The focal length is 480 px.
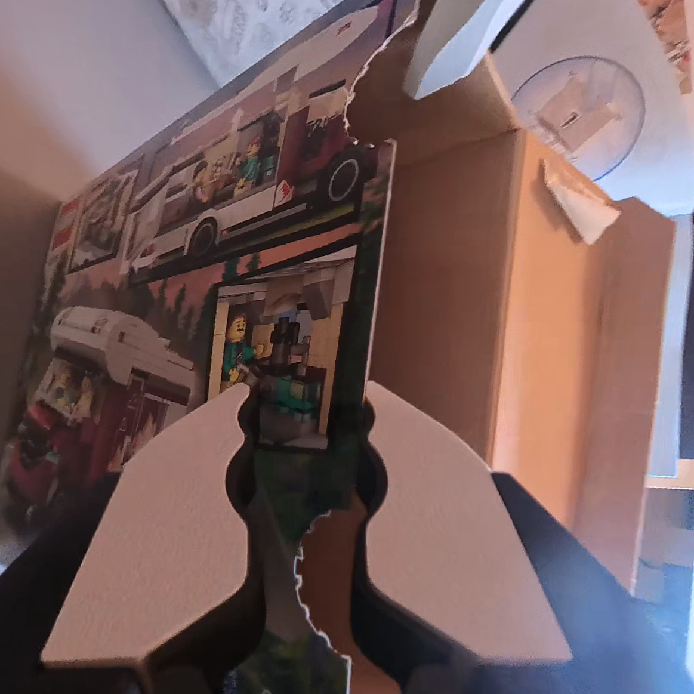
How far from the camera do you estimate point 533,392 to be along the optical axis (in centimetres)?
19.1

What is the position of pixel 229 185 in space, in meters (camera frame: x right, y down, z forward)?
(-0.043, -0.054, 0.177)

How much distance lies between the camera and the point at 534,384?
0.627 feet

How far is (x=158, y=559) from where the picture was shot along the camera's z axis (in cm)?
6.9

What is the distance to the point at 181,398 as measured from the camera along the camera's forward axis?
163 millimetres

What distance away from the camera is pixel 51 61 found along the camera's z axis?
316mm

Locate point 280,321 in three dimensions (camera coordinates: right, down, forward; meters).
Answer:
(-0.020, -0.006, 0.142)

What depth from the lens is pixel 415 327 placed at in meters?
0.202

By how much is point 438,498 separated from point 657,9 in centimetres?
40.8

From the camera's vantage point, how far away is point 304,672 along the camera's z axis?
0.384 feet

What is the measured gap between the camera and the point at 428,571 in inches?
2.78

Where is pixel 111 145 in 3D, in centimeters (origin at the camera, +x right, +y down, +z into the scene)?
(-16.3, -13.3, 34.2)

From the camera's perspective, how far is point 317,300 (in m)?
0.134
